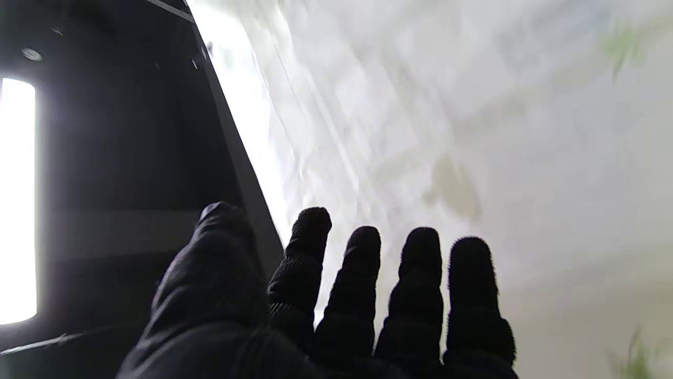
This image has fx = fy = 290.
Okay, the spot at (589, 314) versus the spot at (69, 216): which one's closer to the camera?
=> the spot at (589, 314)
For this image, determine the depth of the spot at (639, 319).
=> 46.0cm
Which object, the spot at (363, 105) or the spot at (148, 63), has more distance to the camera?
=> the spot at (148, 63)
